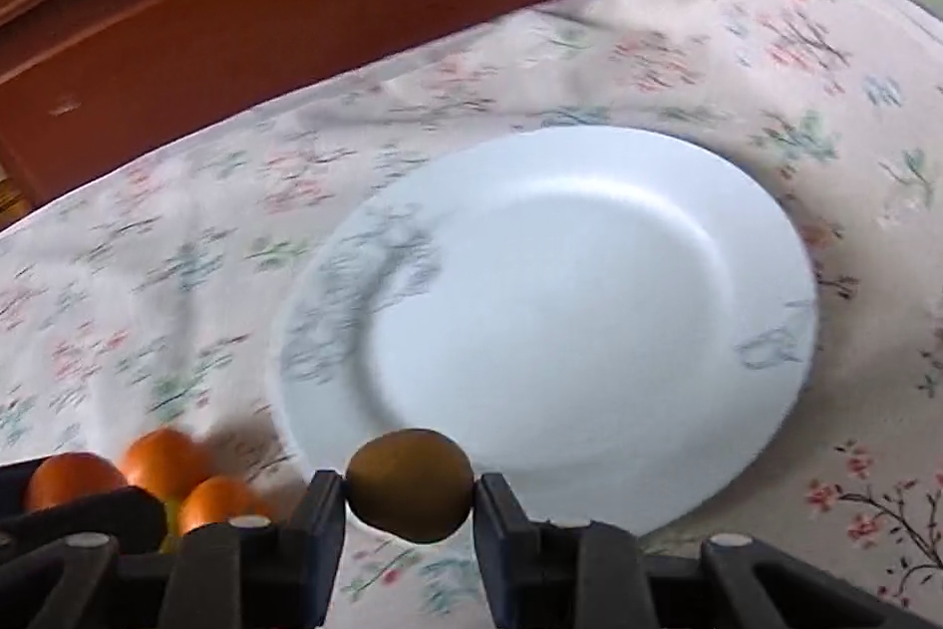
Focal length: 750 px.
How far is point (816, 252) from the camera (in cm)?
25.7
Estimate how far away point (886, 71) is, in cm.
22.6
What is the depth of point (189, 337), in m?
0.339
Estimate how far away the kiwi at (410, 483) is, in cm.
14.9
